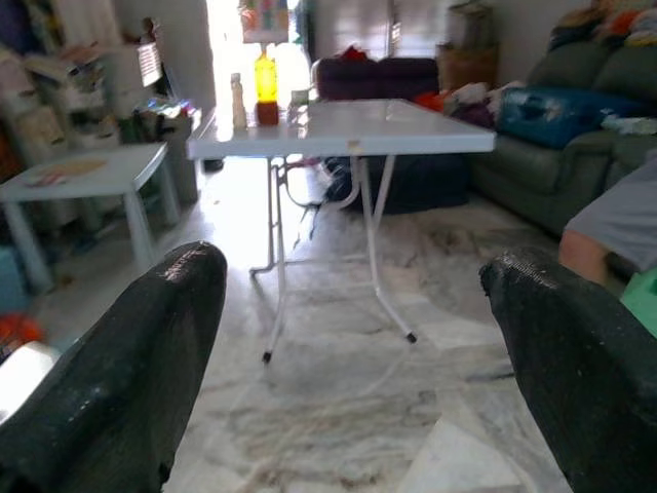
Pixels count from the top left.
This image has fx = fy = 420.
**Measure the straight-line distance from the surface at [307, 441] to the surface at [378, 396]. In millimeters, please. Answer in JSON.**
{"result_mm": 228}

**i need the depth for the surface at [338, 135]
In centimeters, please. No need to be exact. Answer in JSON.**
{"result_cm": 100}

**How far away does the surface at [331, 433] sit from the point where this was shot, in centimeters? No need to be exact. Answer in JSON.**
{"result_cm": 103}

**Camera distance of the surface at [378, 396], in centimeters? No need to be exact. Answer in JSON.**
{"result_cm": 113}

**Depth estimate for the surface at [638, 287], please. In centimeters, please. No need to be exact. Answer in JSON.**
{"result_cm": 116}

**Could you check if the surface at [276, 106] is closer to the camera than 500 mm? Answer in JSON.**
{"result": false}

